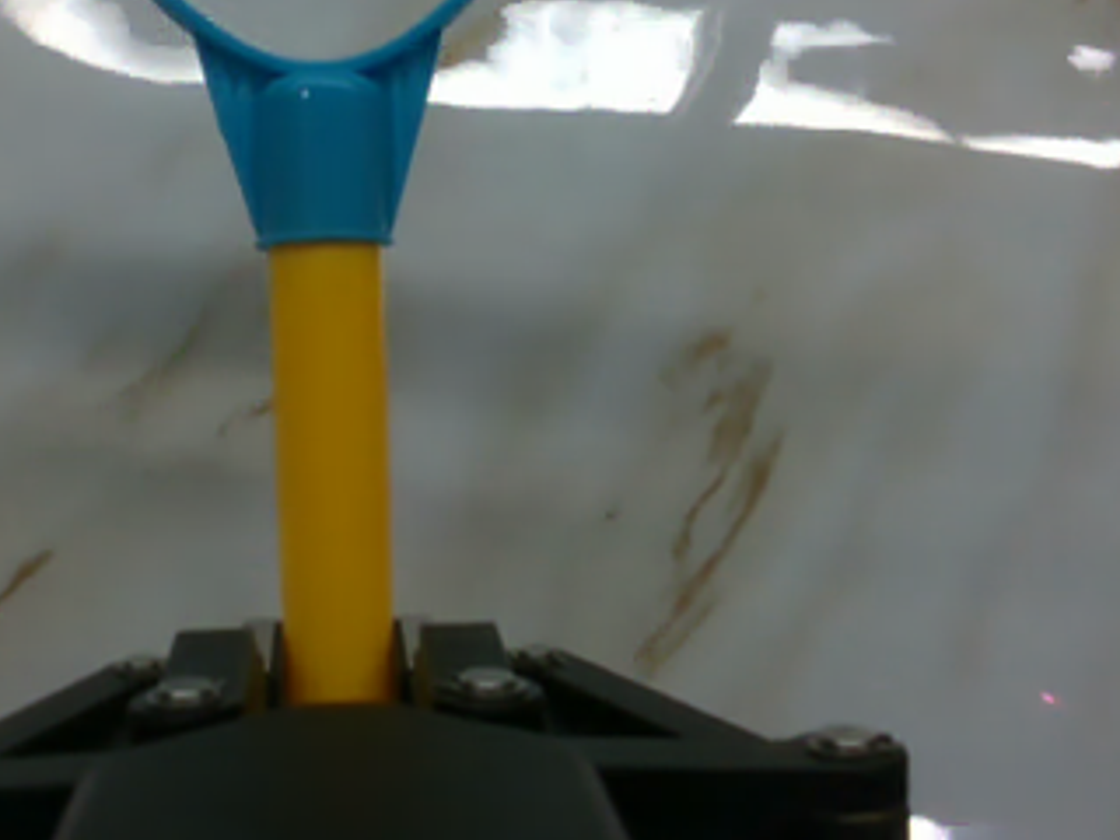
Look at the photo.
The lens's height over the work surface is 0.314 metres.
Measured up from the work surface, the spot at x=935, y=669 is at 0.000 metres.
